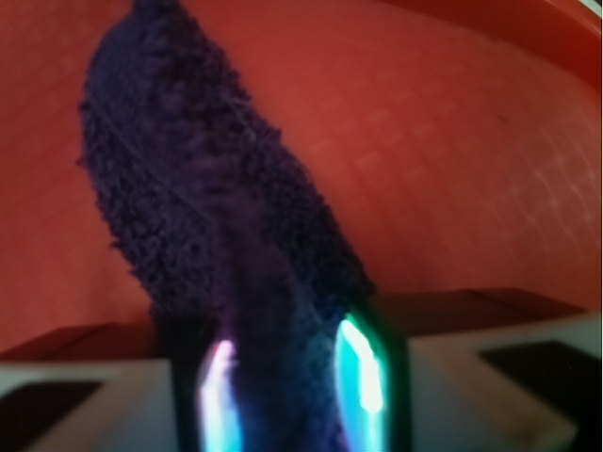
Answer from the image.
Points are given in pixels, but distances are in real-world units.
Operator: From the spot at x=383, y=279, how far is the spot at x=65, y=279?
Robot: Somewhere around 8.0 cm.
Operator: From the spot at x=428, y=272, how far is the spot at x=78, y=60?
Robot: Somewhere around 10.8 cm.
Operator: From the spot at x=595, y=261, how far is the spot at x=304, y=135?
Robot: Somewhere around 8.4 cm.
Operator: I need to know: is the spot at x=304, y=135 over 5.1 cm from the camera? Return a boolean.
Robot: True
